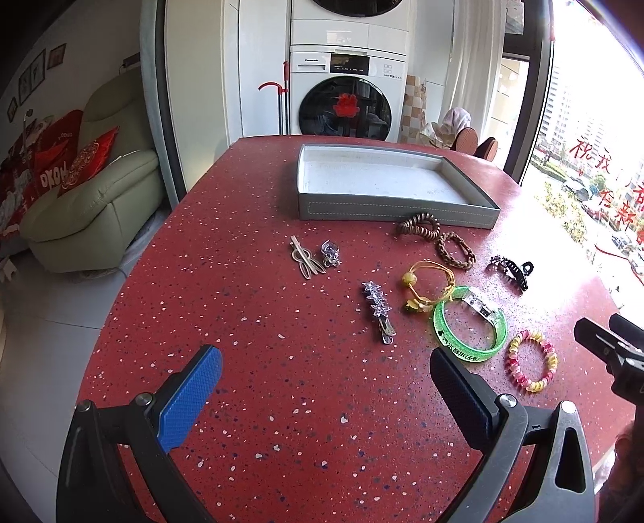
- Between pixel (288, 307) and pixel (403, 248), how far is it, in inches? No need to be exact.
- 6 inches
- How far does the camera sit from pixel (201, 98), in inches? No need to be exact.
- 29 inches
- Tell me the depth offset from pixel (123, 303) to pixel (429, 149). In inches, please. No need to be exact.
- 15 inches
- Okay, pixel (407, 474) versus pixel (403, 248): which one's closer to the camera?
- pixel (407, 474)
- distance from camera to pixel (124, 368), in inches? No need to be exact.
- 6 inches
